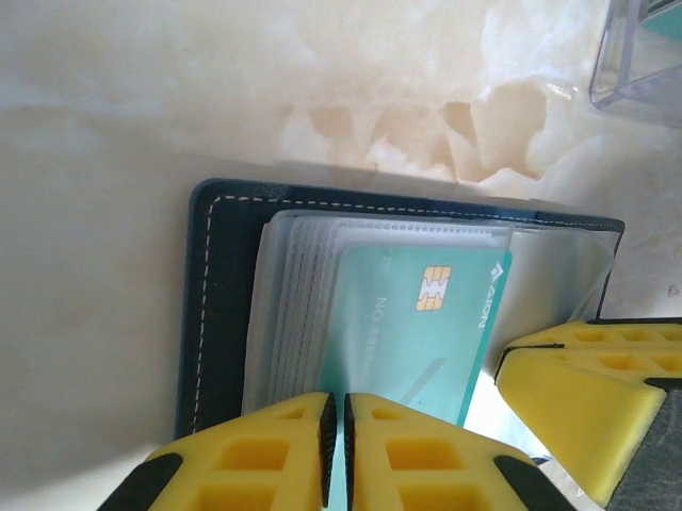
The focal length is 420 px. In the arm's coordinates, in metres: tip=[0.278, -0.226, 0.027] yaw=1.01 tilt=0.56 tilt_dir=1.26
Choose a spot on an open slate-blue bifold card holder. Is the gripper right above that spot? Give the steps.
Open slate-blue bifold card holder: pixel (203, 309)
Where the gripper would land: (336, 410)
Gap right in the image ≈ -0.025 m
Gap up in the image ≈ 0.028 m
Image right, in the arm's axes = (cos(yaw), sin(yaw)) = (cos(1.01), sin(1.01)) = (0.532, 0.847)
Image up, in the arm's axes = (-sin(yaw), cos(yaw)) = (-0.847, 0.532)
Move = gap right × image right + gap up × image up = -0.025 × (0.532, 0.847) + 0.028 × (-0.847, 0.532) = (-0.037, -0.006) m
Goal = tip + move = (0.278, -0.226) + (-0.037, -0.006) = (0.241, -0.232) m
Distance to move = √((-0.037)² + (-0.006)²) = 0.037 m
Lined up (within 0.02 m)? 0.037 ≥ 0.02, so no
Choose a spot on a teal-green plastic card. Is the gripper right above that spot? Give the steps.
Teal-green plastic card: pixel (410, 330)
Where the gripper would land: (336, 410)
Gap right in the image ≈ 0.020 m
Gap up in the image ≈ 0.016 m
Image right, in the arm's axes = (cos(yaw), sin(yaw)) = (cos(1.01), sin(1.01)) = (0.532, 0.847)
Image up, in the arm's axes = (-sin(yaw), cos(yaw)) = (-0.847, 0.532)
Move = gap right × image right + gap up × image up = 0.020 × (0.532, 0.847) + 0.016 × (-0.847, 0.532) = (-0.003, 0.025) m
Goal = tip + move = (0.278, -0.226) + (-0.003, 0.025) = (0.275, -0.201) m
Distance to move = √((-0.003)² + 0.025²) = 0.025 m
Lined up (within 0.02 m)? 0.025 ≥ 0.02, so no
